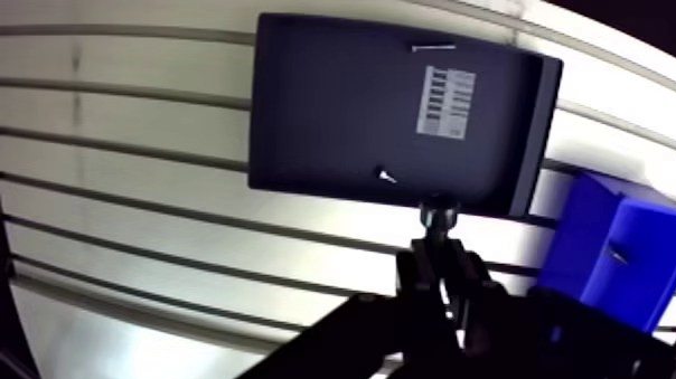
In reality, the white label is 1.5in wide.
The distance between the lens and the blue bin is 13.2in.
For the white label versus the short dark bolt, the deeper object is the white label.
